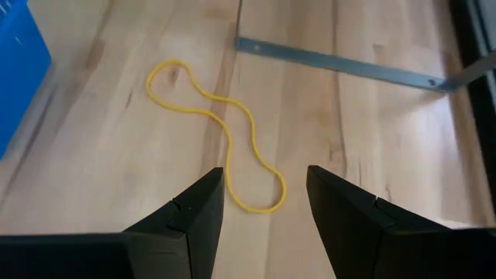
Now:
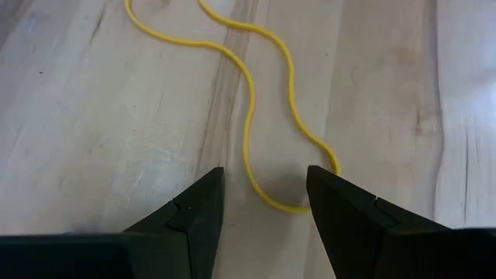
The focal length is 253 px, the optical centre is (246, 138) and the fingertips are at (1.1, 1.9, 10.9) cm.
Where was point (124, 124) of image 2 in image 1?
[150, 163]
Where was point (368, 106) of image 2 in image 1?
[301, 146]
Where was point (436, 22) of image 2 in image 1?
[339, 91]
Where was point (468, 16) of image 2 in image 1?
[357, 87]
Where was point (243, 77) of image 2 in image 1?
[223, 131]
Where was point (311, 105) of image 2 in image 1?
[266, 146]
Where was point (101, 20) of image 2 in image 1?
[130, 97]
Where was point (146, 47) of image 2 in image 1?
[161, 114]
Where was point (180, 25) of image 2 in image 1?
[181, 99]
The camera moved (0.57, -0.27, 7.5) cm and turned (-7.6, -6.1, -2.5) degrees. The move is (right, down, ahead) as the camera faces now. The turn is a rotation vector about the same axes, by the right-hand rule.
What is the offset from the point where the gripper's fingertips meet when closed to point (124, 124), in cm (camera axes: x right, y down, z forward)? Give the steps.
Same point in image 1: (150, 163)
Lens distortion: small
With the camera's turn undone = (150, 163) rotated by (7.6, 6.1, 2.5) degrees = (180, 126)
Parallax in x = 180 - 124 = 56 px
Pixels from centre = 180 - 246 = -66 px
Depth = (focal length * move right - pixels from centre * move ahead) / parallax = (253 * 0.57 - (-66) * 7.5) / 56 = (144.21 - (-495)) / 56 = 639.21 / 56 = 11.4 cm
Right of the camera = (x - centre x) * depth / focal length = (124 - 246) * 11.4 / 253 = -5.5 cm
Down from the camera = (y - centre y) * depth / focal length = (124 - 138) * 11.4 / 253 = -0.6 cm
Offset = (right, down, depth) - fingertips = (-5.5, -0.6, 11.4) - (1.1, 1.9, 10.9) = (-6.6, -2.5, 0.5) cm
Between the fingers? no
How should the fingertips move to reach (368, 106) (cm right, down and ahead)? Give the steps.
Same point in image 1: (301, 146)
Lens distortion: small
With the camera's turn undone = (301, 146) rotated by (7.6, 6.1, 2.5) degrees = (331, 115)
Parallax in x = 331 - 368 = -37 px
Pixels from centre = 331 - 246 = 85 px
Depth = (focal length * move right - pixels from centre * move ahead) / parallax = (253 * 0.57 - 85 * 7.5) / (-37) = (144.21 - 637.5) / (-37) = -493.29 / (-37) = 13.3 cm
Right of the camera = (x - centre x) * depth / focal length = (368 - 246) * 13.3 / 253 = 6.4 cm
Down from the camera = (y - centre y) * depth / focal length = (106 - 138) * 13.3 / 253 = -1.7 cm
Offset = (right, down, depth) - fingertips = (6.4, -1.7, 13.3) - (1.1, 1.9, 10.9) = (5.3, -3.6, 2.4) cm
Between the fingers? no
